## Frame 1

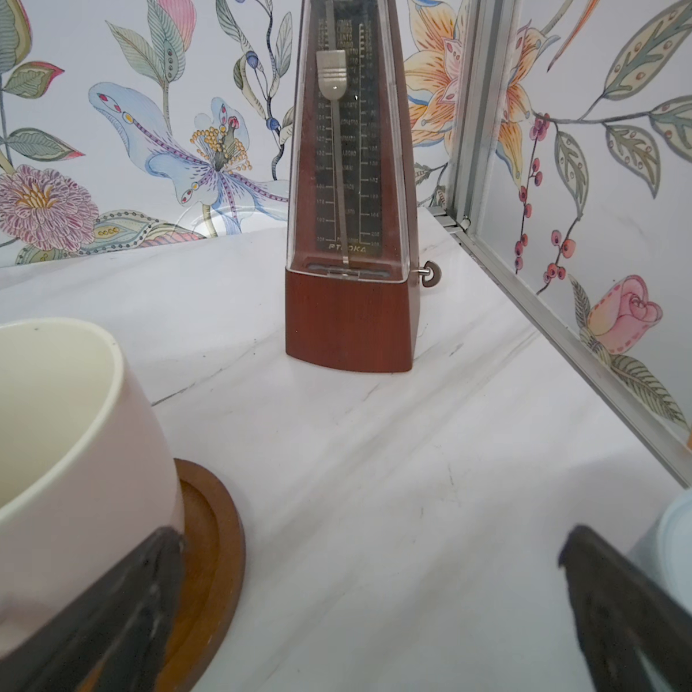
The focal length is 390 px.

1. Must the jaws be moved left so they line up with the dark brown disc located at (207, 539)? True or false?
true
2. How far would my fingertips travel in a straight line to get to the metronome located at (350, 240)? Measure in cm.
17.3 cm
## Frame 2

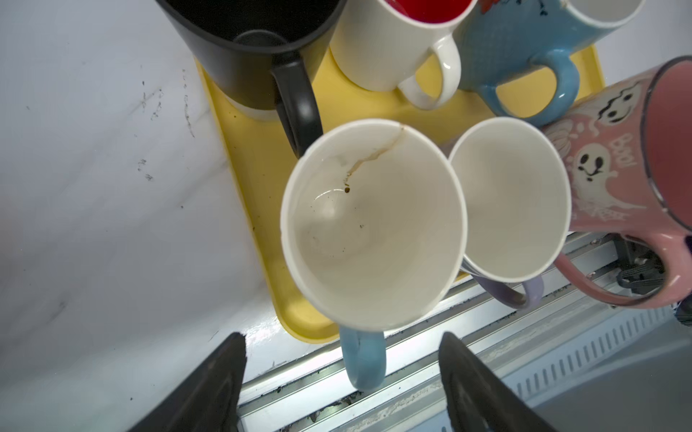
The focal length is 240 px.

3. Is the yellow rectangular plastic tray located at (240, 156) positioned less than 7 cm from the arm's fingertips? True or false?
false
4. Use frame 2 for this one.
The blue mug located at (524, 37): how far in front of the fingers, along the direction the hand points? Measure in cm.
12.0 cm
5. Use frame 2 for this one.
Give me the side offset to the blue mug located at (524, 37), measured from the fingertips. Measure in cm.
right by 11.8 cm
